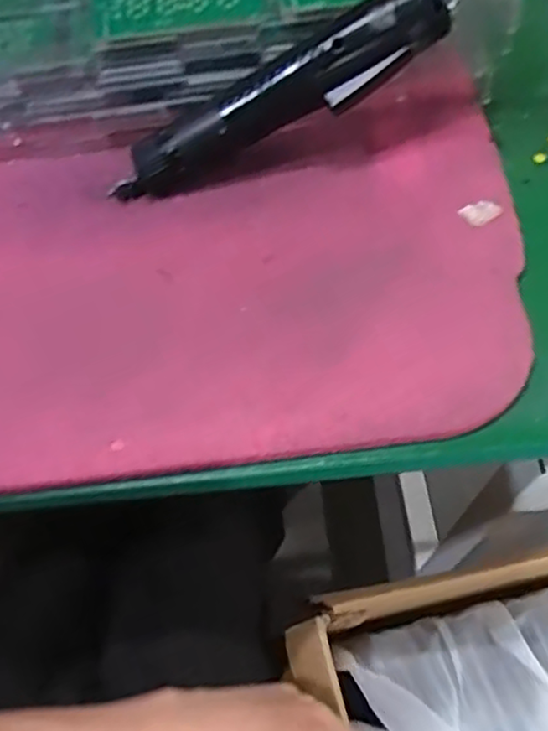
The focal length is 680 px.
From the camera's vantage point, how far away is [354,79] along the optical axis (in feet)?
1.263

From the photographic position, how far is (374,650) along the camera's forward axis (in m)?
0.567

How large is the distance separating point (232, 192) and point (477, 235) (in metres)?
0.150

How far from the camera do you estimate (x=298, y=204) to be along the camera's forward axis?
418mm

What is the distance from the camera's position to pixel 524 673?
542 millimetres

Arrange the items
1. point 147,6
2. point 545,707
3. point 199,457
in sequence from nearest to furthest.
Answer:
point 199,457 → point 147,6 → point 545,707

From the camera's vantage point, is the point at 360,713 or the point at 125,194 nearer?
the point at 125,194

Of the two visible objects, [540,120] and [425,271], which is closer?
[425,271]

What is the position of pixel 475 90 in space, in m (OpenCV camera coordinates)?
(0.132, -0.180, 0.454)

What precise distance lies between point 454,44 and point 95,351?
0.994 ft

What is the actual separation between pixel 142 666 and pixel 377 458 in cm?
26.4

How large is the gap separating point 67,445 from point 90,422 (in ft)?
0.056

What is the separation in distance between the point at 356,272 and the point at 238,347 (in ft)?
0.274

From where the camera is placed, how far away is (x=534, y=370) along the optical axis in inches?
14.34

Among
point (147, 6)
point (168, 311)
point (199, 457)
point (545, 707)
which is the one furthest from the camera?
point (545, 707)

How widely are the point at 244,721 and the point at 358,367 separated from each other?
24.3 centimetres

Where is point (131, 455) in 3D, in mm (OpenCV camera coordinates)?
(-73, 46, 342)

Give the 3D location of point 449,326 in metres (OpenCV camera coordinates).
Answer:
(0.096, -0.021, 0.375)

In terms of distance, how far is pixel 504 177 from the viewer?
42.6 cm

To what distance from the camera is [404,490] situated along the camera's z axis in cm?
105.3

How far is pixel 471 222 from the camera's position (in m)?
0.410

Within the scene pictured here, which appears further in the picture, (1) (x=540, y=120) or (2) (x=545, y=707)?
(2) (x=545, y=707)

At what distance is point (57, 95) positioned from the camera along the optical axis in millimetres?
424
